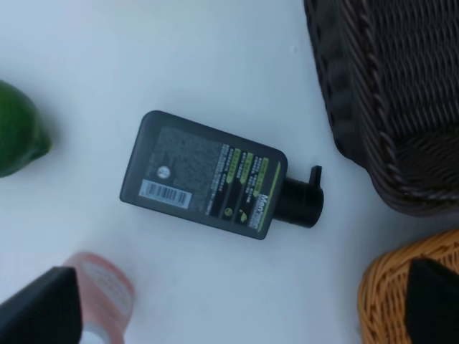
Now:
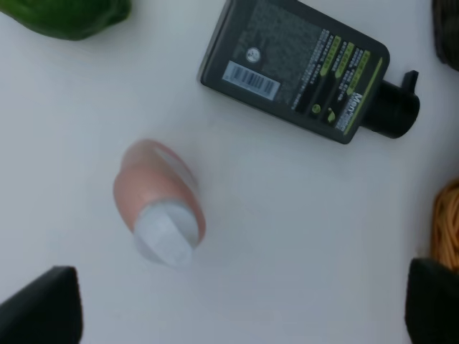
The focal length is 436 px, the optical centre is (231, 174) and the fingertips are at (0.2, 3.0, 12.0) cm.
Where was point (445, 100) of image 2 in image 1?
[354, 186]
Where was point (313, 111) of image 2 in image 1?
[225, 214]
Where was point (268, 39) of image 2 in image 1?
[175, 157]
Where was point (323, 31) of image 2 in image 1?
[224, 145]
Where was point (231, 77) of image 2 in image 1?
[146, 193]
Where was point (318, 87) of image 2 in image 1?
[226, 193]
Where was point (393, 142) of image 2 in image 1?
[309, 231]
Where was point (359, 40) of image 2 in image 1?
[257, 149]
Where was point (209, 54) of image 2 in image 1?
[125, 176]
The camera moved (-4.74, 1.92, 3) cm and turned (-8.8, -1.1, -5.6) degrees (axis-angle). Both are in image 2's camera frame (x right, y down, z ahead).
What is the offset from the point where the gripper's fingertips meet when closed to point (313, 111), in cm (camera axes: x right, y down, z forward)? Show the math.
In image 1: (225, 214)
Lens distortion: small
Corrected for the turn = (225, 214) rotated by (8.8, 1.1, 5.6) degrees = (233, 147)
Disparity in x = 233 − 313 = -80 px
Pixels from centre = 233 − 231 = 2 px
Depth = (focal length × move right − pixels from centre × move ahead) ÷ disparity = (436 × (-4.74) − 2 × 3) ÷ (-80) = (-2066.64 − 6) ÷ (-80) = -2072.64 ÷ (-80) = 25.9 cm
Right of the camera = (x − centre x) × depth ÷ focal length = (313 − 231) × 25.9 ÷ 436 = 4.9 cm
Down from the camera = (y − centre y) × depth ÷ focal length = (111 − 174) × 25.9 ÷ 436 = -3.7 cm
Offset = (right, down, depth) − fingertips = (4.9, -3.7, 25.9) − (0.2, 3.0, 12.0) = (4.7, -6.7, 13.9) cm
Between the fingers? no
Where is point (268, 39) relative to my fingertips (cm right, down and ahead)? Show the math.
In image 1: (175, 157)
Lens distortion: small
Corrected for the turn = (175, 157) rotated by (8.8, 1.1, 5.6) degrees = (188, 84)
Disparity in x = 188 − 268 = -80 px
Pixels from centre = 188 − 231 = -43 px
Depth = (focal length × move right − pixels from centre × move ahead) ÷ disparity = (436 × (-4.74) − (-43) × 3) ÷ (-80) = (-2066.64 − (-129)) ÷ (-80) = -1937.64 ÷ (-80) = 24.2 cm
Right of the camera = (x − centre x) × depth ÷ focal length = (268 − 231) × 24.2 ÷ 436 = 2.1 cm
Down from the camera = (y − centre y) × depth ÷ focal length = (39 − 174) × 24.2 ÷ 436 = -7.5 cm
Offset = (right, down, depth) − fingertips = (2.1, -7.5, 24.2) − (0.2, 3.0, 12.0) = (1.9, -10.5, 12.2) cm
Between the fingers? no
